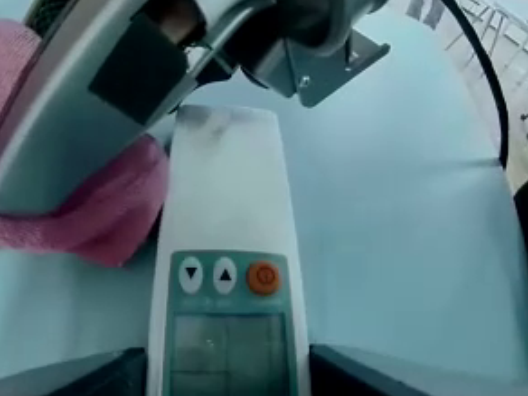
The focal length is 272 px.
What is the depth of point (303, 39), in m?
0.07
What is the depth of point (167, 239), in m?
0.10
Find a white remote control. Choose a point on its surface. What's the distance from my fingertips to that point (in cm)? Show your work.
Where the fingertips would meet: pixel (246, 341), depth ≈ 11.0 cm
White remote control: pixel (227, 302), depth ≈ 9.0 cm
Ahead = object depth − fingertip depth = 9.0 − 11.0 = -2.0 cm
Right of the fingertips ≈ -0.8 cm
Down from the fingertips ≈ -2.4 cm
Total distance = √(ahead² + right² + down²) = √((-2.0)² + (-0.8)² + (-2.4)²) = 3.2 cm
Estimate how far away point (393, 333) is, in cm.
11.6
